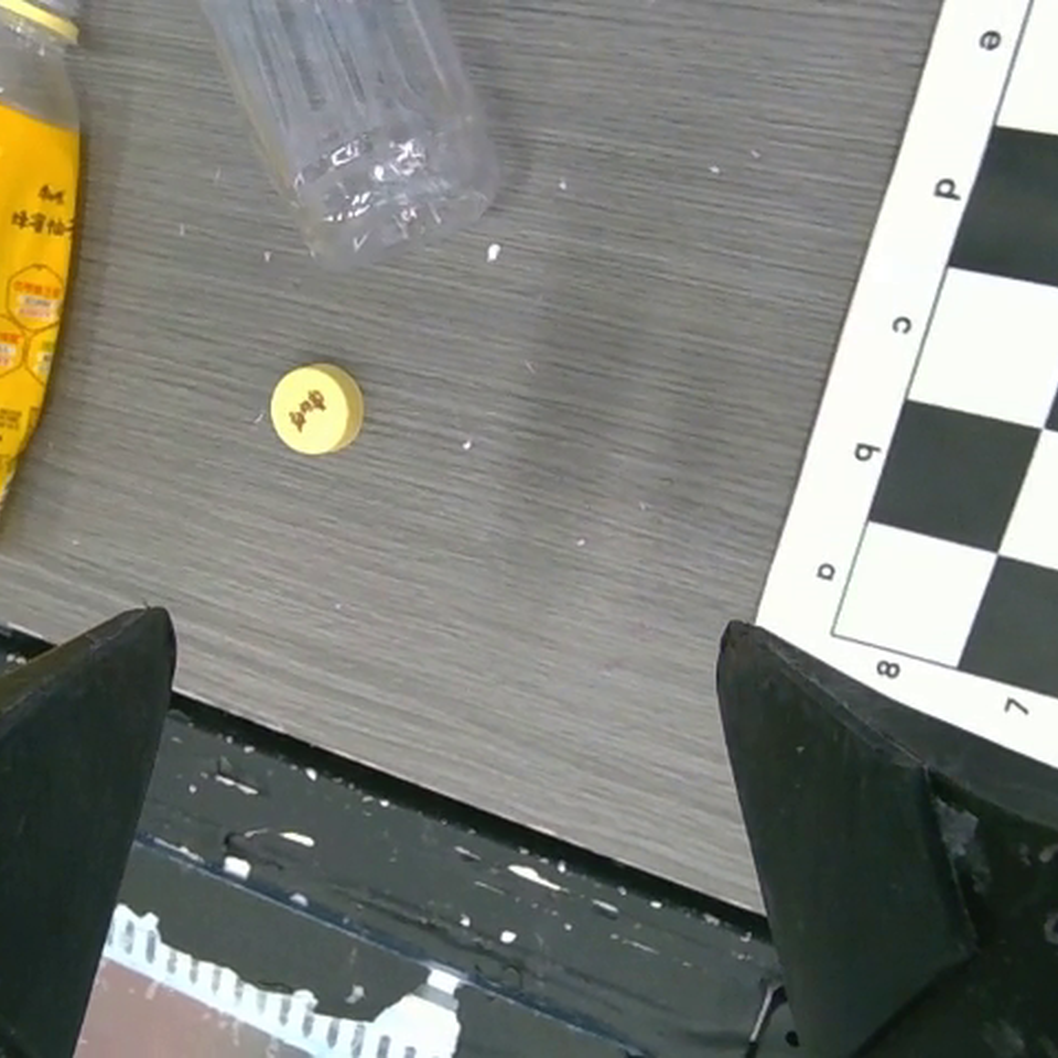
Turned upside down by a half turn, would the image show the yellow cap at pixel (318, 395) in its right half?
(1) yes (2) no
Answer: 1
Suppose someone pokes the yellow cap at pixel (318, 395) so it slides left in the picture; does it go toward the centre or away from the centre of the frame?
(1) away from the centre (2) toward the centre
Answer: 1
